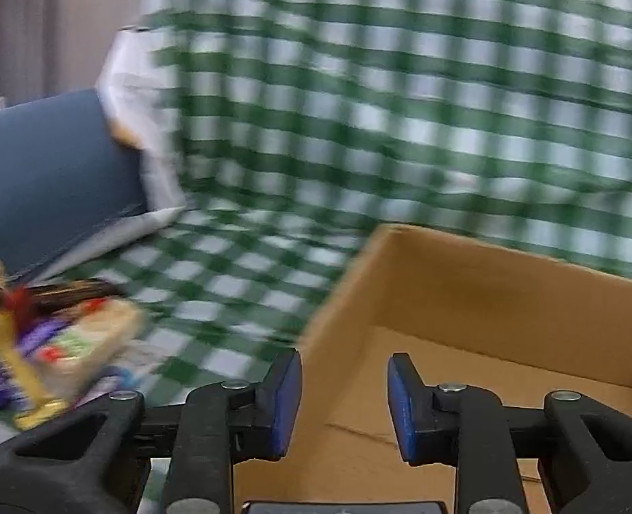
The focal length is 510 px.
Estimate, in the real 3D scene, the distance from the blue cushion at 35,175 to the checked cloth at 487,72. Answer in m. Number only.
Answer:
0.531
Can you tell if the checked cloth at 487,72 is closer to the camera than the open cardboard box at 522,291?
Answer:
No
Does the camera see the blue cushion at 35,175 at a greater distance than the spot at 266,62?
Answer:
No
